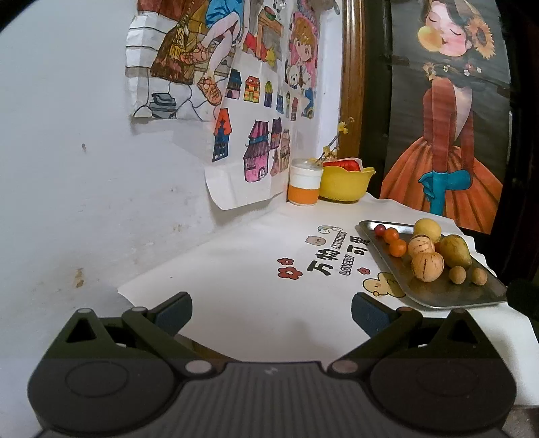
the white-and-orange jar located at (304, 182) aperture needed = 8 cm.
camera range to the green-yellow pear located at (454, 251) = 32 cm.
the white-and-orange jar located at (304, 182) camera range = 59 cm.
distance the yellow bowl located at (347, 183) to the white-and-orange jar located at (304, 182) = 13 cm.
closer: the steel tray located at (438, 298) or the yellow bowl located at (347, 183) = The steel tray.
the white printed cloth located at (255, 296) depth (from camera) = 25 cm.
